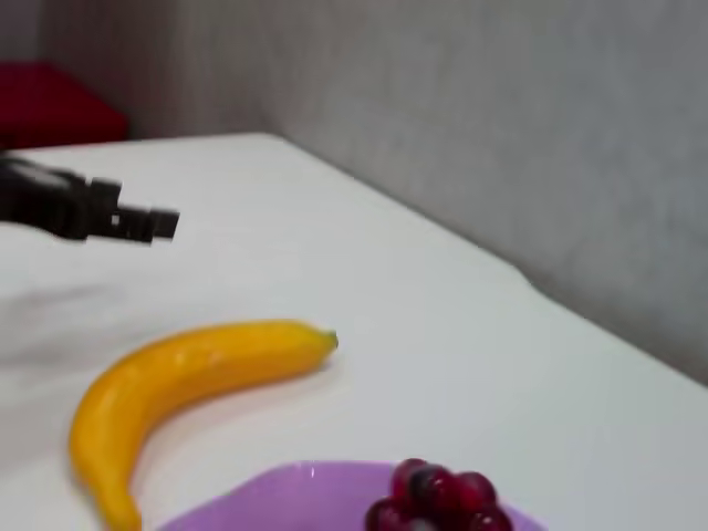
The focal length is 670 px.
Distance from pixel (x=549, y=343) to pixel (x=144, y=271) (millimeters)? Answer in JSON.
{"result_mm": 341}
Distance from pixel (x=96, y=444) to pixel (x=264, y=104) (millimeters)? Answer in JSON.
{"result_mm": 667}
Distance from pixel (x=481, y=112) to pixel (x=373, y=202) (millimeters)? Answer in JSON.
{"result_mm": 171}
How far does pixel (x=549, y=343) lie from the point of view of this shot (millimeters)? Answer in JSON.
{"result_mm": 573}
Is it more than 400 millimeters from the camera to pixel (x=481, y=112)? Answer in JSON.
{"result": true}
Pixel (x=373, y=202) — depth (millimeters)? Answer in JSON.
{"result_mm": 783}
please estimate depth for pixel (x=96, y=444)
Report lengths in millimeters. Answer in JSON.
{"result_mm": 341}
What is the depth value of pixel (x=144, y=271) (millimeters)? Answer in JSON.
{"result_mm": 539}
